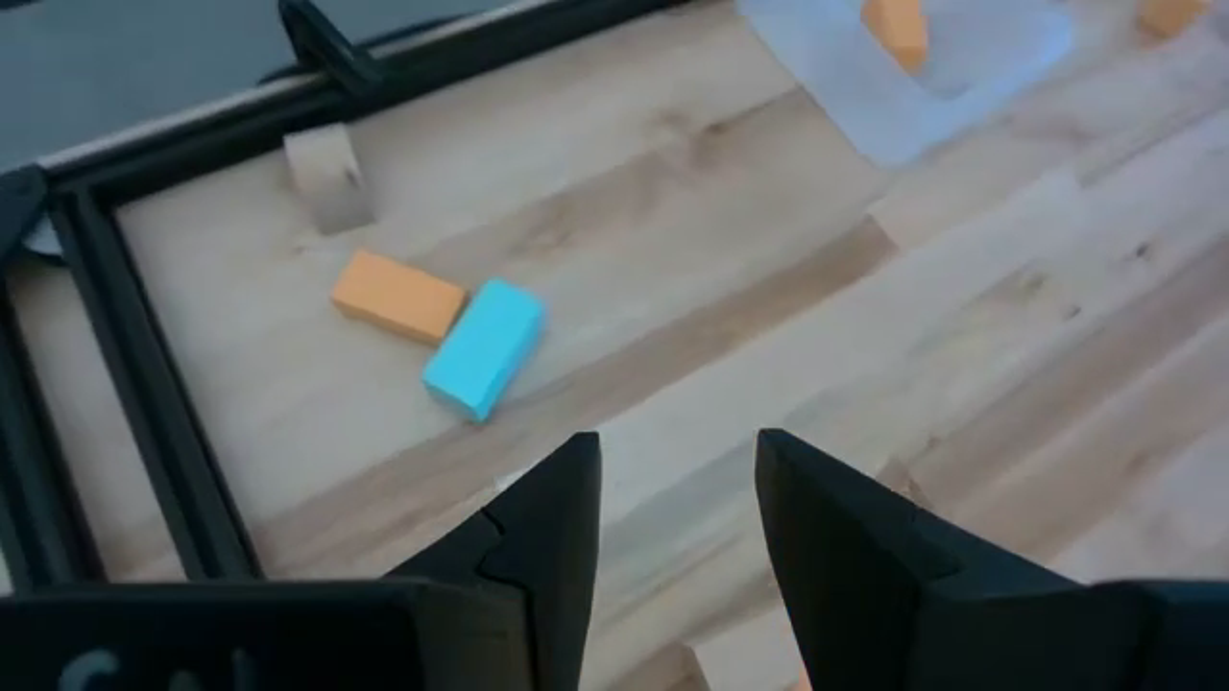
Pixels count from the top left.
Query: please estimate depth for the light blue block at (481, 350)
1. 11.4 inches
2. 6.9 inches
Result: 1
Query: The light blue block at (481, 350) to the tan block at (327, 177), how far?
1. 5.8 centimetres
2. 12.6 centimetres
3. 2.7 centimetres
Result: 2
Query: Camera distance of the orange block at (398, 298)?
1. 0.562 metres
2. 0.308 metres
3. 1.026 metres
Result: 2
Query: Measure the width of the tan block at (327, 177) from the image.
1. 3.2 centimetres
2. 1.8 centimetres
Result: 1
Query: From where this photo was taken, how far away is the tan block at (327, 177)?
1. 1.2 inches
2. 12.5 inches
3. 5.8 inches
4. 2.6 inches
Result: 2
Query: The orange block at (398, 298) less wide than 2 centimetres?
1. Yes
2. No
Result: 2
